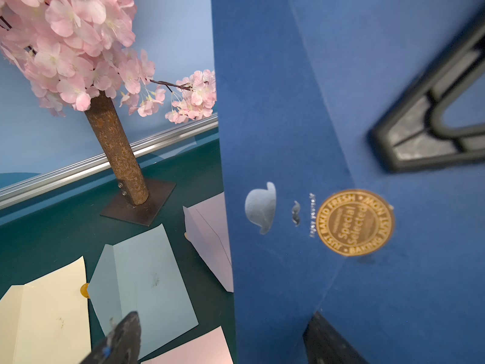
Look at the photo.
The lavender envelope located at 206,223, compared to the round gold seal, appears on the left side in the image.
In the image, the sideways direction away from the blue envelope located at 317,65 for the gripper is left.
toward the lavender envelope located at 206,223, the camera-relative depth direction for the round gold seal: farther
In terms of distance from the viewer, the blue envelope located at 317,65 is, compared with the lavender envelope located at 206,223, closer.
